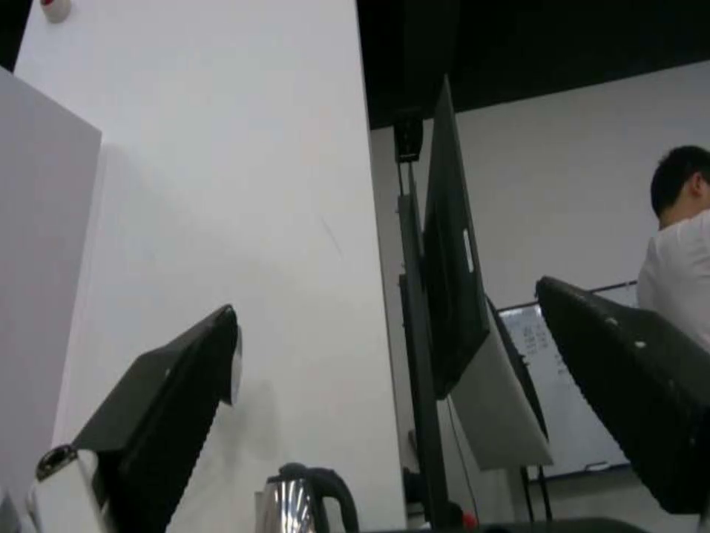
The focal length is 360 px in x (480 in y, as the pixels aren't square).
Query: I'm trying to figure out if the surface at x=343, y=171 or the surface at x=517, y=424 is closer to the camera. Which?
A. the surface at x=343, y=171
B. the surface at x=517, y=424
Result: A.
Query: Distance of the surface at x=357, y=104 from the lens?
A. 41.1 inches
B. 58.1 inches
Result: A.
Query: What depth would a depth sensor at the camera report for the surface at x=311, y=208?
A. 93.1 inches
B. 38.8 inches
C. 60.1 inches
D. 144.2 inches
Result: B.
